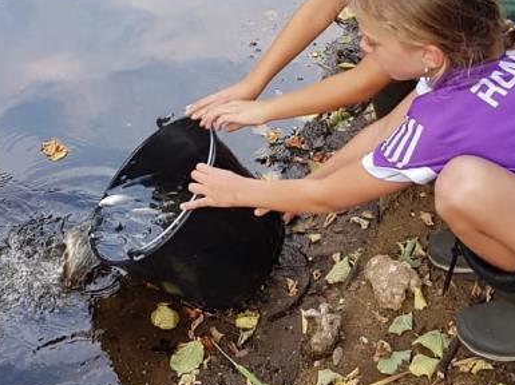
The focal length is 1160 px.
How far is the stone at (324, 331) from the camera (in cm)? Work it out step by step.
Opposite edges: (322, 303), (322, 357)
Actual size ≈ 15.5 cm
Apparent size = 357 − 303 = 54 px
Depth = focal length × actual size / apparent size = 1160 × 15.5 / 54 = 333.0 cm
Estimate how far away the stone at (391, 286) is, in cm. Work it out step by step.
Opposite edges: (376, 255), (402, 308)
Actual size ≈ 17.2 cm
Apparent size = √((402 − 376)² + (308 − 255)²) = 59 px
Depth = focal length × actual size / apparent size = 1160 × 17.2 / 59 = 338.2 cm
